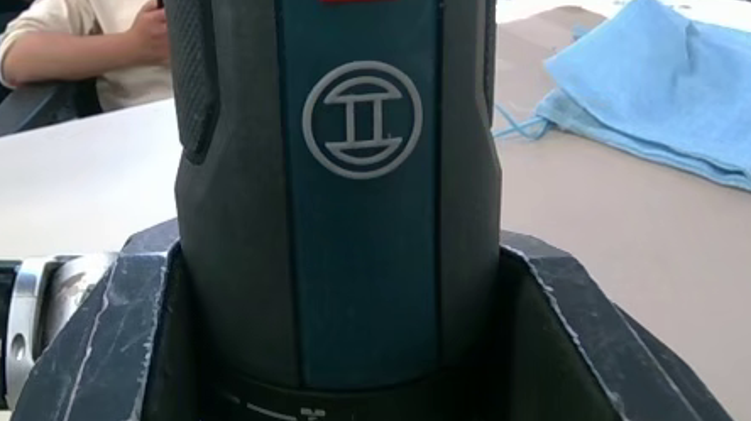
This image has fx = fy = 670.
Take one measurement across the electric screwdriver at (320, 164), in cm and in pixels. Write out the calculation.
Actual size: about 3.4 cm
Opposite edges: (181, 164), (498, 164)
Size in the image = 498 - 181 = 317 px
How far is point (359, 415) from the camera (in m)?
0.07
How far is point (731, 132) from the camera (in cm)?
47.6
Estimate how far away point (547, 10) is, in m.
0.83
